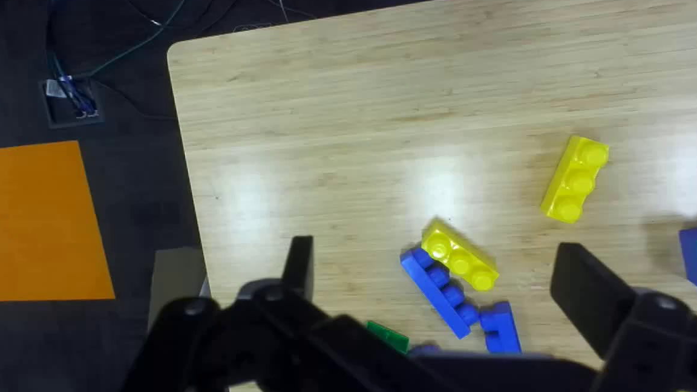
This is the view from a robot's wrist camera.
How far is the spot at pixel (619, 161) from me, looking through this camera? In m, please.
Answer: 0.51 m
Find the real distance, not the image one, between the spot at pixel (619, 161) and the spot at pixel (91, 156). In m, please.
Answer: 1.88 m
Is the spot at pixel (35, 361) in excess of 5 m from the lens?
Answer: No
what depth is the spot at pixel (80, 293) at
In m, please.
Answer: 2.00 m
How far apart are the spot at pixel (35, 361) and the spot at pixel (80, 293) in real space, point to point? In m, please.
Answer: 0.49 m
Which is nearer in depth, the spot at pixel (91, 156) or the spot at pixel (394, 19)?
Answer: The spot at pixel (394, 19)
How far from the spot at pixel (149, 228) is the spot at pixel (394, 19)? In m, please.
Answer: 1.61 m
